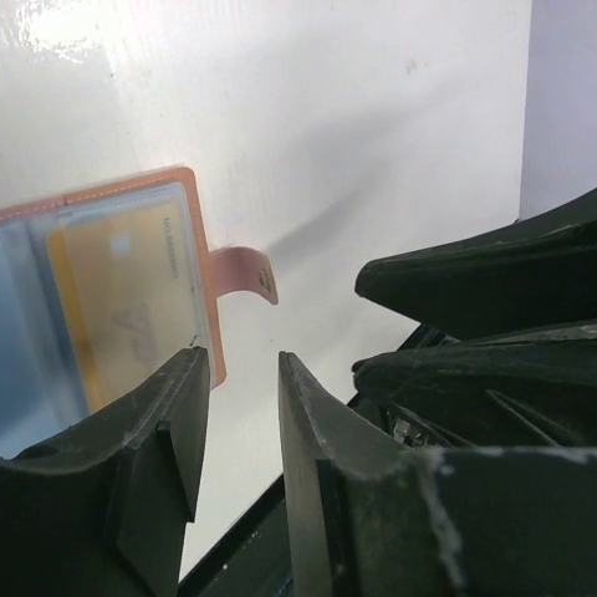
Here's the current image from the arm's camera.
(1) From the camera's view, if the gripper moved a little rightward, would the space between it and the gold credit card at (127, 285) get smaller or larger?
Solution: larger
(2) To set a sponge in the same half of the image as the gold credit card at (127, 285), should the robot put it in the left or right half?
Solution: left
